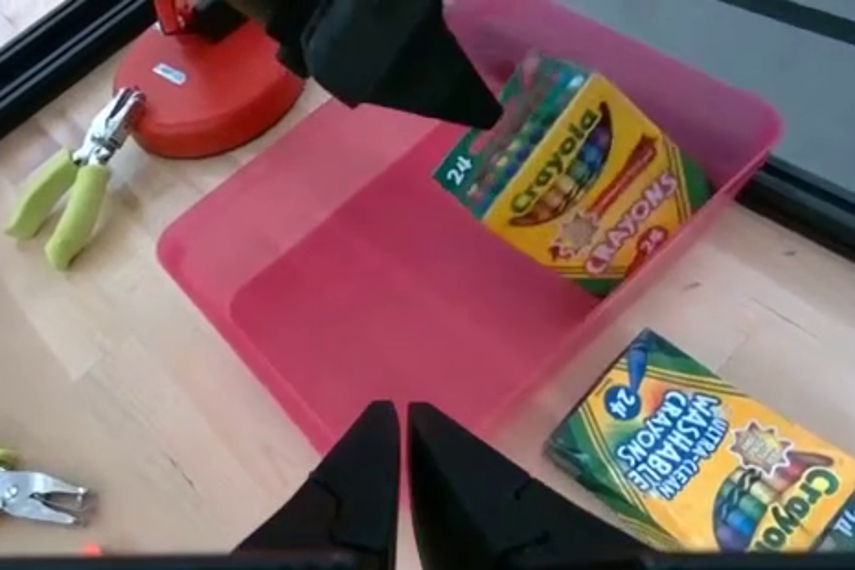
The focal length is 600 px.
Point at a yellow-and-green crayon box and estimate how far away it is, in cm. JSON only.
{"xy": [585, 157], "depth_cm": 25.8}
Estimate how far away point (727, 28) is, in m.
1.363
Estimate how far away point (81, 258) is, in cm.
40.8
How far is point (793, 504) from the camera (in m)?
0.233
